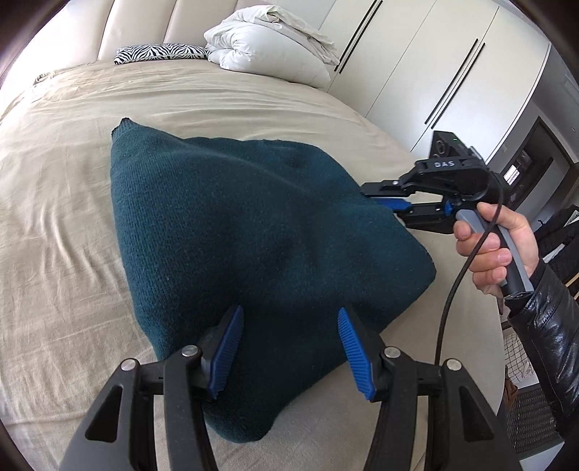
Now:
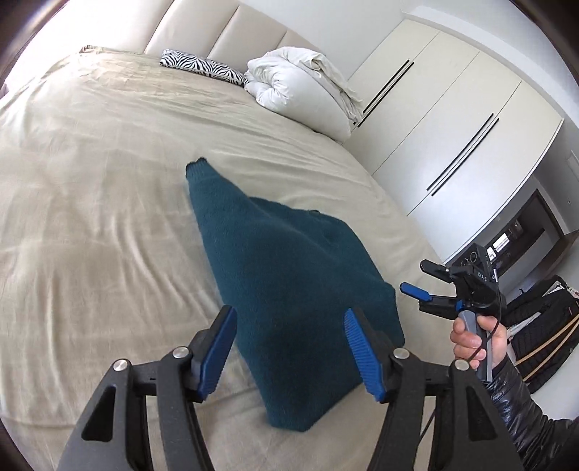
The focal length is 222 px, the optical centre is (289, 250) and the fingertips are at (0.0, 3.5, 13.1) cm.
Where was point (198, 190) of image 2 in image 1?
[113, 148]
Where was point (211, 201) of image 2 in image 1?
[120, 153]
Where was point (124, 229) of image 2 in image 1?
[50, 217]
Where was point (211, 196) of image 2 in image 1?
[123, 147]
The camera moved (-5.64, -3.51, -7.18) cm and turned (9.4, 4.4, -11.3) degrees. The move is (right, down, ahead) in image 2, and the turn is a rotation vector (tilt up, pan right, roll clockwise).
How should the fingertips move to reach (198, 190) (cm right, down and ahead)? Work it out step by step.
Match in image 1: (113, 148)
Lens distortion: too large to triangulate
Estimated depth ~ 23.3 cm
Right of the camera ~ -10.4 cm
Down from the camera ~ -6.9 cm
Offset = (right, down, depth) - fingertips = (-10.4, -6.9, 23.3) - (0.0, 3.5, 13.1) = (-10.4, -10.4, 10.2) cm
Between the fingers? no
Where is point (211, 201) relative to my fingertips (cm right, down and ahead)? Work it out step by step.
Match in image 1: (120, 153)
Lens distortion: too large to triangulate
Estimated depth ~ 22.4 cm
Right of the camera ~ -8.4 cm
Down from the camera ~ -5.2 cm
Offset = (right, down, depth) - fingertips = (-8.4, -5.2, 22.4) - (0.0, 3.5, 13.1) = (-8.4, -8.7, 9.3) cm
Between the fingers? no
